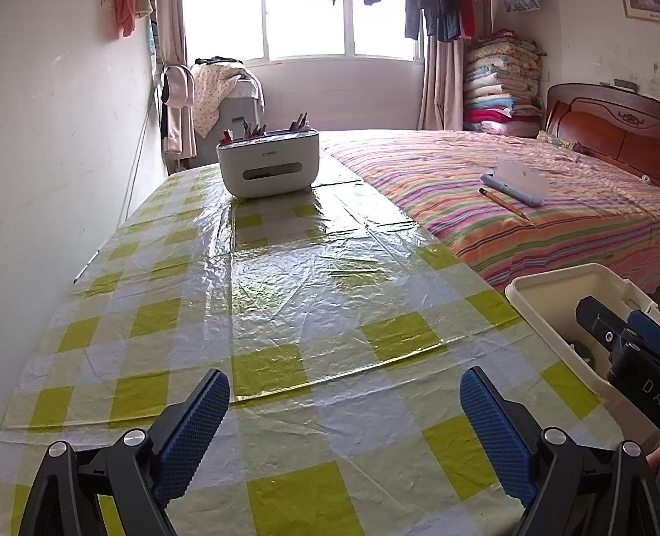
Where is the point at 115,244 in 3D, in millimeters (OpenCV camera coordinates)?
(-411, -54, 492)

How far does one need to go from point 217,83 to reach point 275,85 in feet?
2.47

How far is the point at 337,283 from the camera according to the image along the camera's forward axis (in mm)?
327

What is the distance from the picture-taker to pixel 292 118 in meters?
2.56

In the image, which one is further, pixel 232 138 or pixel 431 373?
pixel 232 138

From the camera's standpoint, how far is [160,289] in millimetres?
340

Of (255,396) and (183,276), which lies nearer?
(255,396)

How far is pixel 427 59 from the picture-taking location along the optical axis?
236.0 centimetres

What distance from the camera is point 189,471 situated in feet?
0.23

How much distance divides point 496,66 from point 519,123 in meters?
0.55

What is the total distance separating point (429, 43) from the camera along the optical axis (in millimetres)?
2243

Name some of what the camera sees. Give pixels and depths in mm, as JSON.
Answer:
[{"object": "counter", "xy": [291, 288], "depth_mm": 324}, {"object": "white tissue box organizer", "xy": [269, 165], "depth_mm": 549}]

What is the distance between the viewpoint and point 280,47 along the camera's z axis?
2.24m

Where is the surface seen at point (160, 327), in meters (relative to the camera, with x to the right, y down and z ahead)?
(-0.172, 0.057, 0.278)

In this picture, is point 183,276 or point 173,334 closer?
point 173,334

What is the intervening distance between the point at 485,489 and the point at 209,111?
2.26m

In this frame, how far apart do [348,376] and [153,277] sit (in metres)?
0.30

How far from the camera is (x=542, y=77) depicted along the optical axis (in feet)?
6.38
